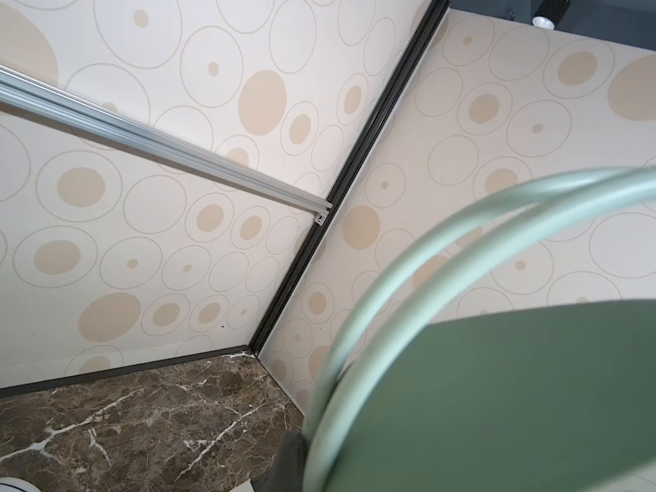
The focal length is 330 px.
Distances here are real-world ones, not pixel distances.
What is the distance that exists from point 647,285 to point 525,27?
19.96 inches

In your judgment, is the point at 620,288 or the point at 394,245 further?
the point at 394,245

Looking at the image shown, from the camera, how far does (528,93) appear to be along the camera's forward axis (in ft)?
2.28

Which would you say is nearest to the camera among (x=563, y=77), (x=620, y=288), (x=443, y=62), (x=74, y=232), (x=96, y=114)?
(x=96, y=114)

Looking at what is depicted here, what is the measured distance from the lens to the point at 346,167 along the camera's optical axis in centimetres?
85.8

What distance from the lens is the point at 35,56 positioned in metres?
0.36

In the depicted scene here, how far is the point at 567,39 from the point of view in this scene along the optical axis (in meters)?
0.67

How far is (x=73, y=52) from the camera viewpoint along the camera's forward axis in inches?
14.86

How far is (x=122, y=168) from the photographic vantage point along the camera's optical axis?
1.576 ft

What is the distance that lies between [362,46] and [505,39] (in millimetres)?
298

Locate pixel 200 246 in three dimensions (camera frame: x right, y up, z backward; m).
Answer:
(-0.259, -0.001, -0.659)

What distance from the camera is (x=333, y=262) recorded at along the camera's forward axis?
88.4 centimetres

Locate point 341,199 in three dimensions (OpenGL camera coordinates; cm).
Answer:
(3.1, 11.2, -87.5)

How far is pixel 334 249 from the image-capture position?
88.6 centimetres

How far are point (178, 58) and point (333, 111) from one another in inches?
13.88

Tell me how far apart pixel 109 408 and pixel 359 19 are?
0.80m

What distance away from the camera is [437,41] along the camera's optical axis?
0.80m

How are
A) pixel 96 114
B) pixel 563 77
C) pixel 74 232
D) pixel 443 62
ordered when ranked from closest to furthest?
pixel 96 114
pixel 74 232
pixel 563 77
pixel 443 62

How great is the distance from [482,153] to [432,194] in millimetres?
123

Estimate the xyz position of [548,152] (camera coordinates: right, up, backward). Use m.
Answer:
(0.417, 0.165, -0.665)

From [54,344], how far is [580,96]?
102.0 centimetres

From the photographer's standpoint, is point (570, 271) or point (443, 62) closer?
point (570, 271)

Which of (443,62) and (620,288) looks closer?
(620,288)
